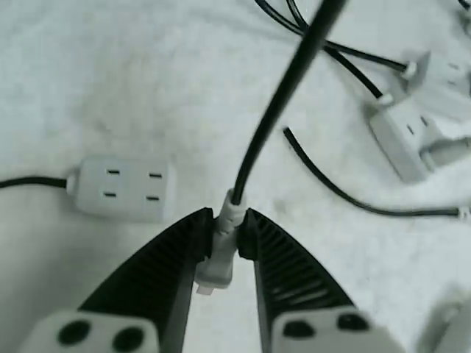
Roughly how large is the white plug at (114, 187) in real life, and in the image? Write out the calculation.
True size: about 6.2 cm
Edges: (67, 184), (174, 193)
Apparent size = sqrt((174 - 67)^2 + (193 - 184)^2) = 107 px
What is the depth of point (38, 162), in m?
0.189
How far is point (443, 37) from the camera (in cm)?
25.0
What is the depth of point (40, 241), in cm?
17.8
